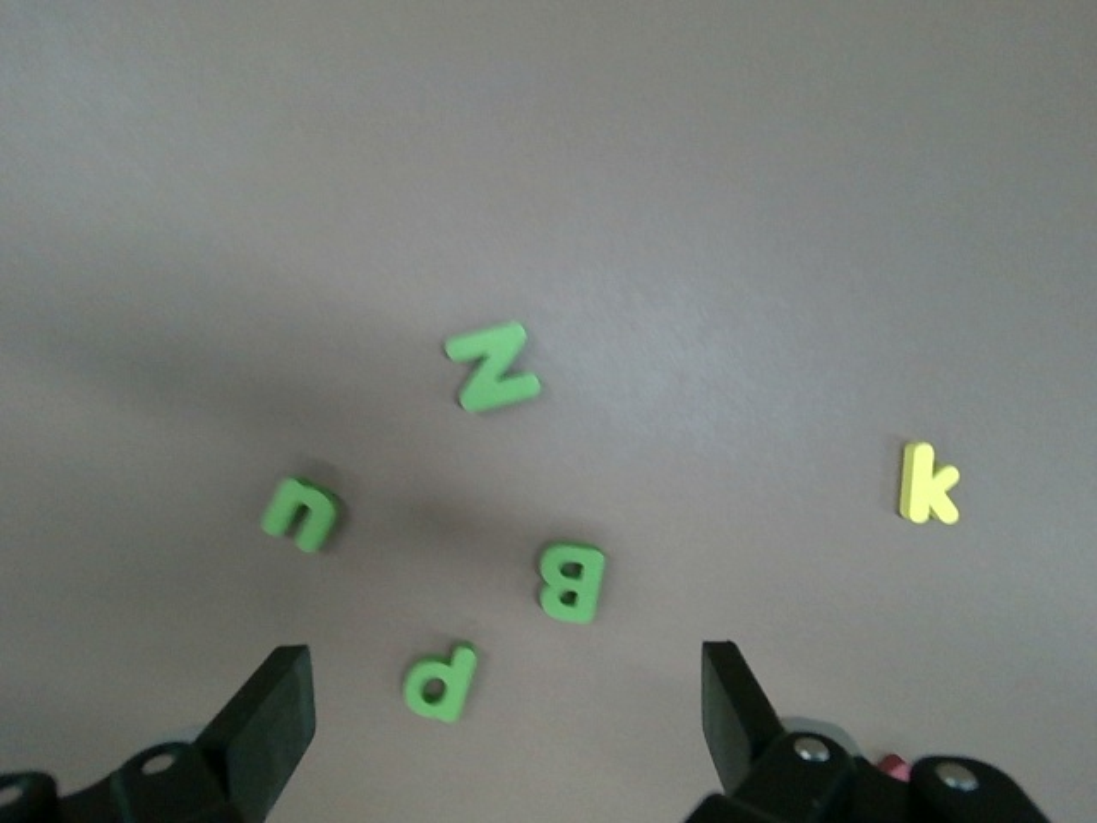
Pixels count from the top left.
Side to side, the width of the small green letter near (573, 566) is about 2.4 cm.
